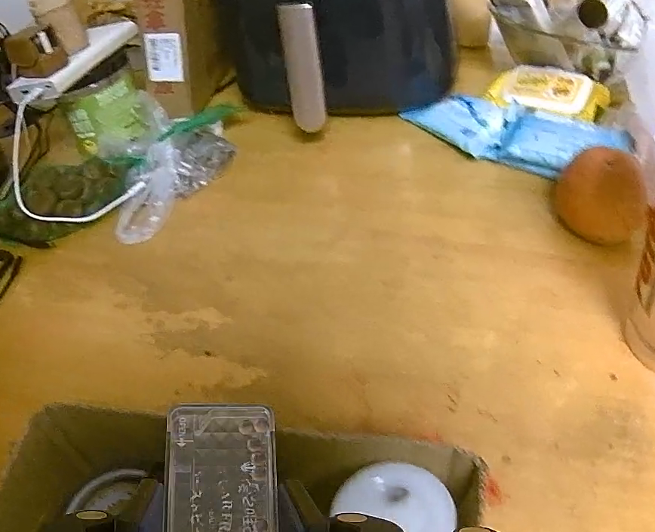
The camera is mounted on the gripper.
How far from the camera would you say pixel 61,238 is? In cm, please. 53 centimeters
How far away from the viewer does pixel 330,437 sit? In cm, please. 25 centimeters
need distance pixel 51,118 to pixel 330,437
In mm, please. 741 millimeters
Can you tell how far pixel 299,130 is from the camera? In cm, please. 62 centimeters
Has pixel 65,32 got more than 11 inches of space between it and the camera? Yes
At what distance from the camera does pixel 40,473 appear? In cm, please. 27 centimeters
